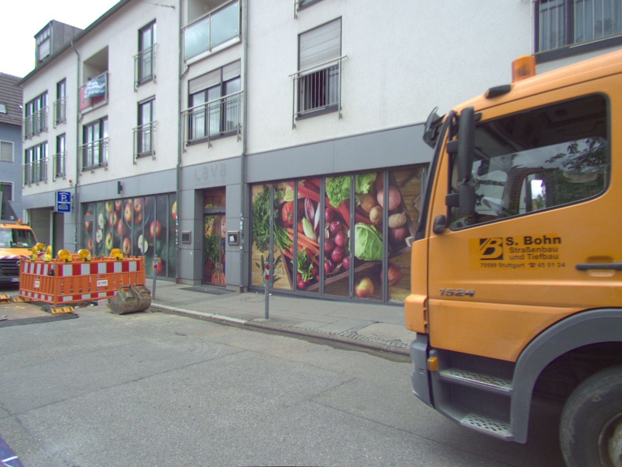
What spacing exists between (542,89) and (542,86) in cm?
2

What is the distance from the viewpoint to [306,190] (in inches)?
388

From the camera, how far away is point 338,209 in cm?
930

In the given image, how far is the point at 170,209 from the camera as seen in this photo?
13.4 m

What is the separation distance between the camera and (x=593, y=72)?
2.29 meters

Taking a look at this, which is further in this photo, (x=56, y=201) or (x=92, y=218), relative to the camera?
(x=56, y=201)

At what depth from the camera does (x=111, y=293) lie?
938 centimetres

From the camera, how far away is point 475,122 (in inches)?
106

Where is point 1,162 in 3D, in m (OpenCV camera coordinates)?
(-24.27, -5.43, 28.86)

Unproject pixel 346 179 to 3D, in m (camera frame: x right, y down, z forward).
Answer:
(0.82, -1.21, 9.14)

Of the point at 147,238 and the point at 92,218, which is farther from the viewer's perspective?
the point at 92,218

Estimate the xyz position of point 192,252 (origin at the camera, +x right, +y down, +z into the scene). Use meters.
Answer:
(-3.91, 0.61, 12.49)

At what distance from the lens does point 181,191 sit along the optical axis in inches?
506

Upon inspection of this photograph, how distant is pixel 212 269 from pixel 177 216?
7.13ft

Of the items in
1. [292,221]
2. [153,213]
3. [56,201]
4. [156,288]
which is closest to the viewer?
[292,221]

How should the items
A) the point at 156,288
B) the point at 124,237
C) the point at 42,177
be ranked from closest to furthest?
the point at 156,288, the point at 124,237, the point at 42,177

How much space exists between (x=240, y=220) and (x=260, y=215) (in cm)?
59

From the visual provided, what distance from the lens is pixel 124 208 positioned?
1543cm

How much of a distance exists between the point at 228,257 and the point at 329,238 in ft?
11.6

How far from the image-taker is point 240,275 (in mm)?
10935

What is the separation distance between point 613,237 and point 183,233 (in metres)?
12.1

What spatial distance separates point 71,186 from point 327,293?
15.7 metres

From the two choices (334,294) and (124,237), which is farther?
(124,237)
